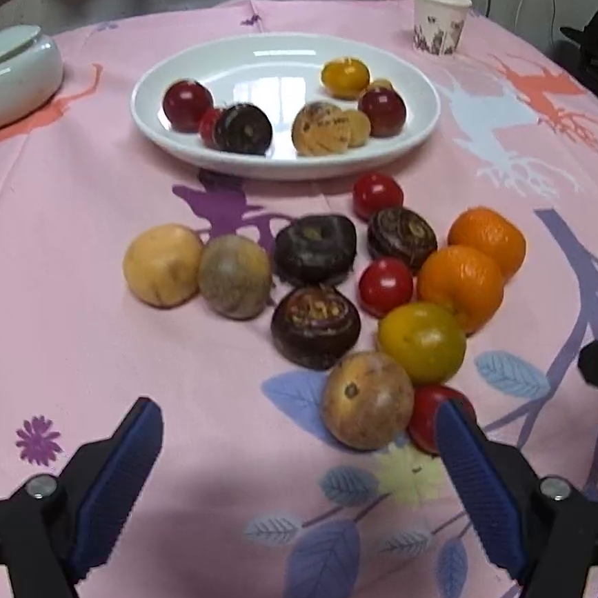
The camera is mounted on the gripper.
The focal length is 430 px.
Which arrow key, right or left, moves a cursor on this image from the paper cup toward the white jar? left
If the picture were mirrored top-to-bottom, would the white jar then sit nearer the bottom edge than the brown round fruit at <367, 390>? yes
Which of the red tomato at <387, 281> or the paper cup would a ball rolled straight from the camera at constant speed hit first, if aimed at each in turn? the red tomato
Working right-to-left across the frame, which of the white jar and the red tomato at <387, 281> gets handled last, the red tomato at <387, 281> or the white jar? the white jar
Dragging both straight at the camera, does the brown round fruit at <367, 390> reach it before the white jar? yes
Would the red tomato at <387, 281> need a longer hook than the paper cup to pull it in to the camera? no
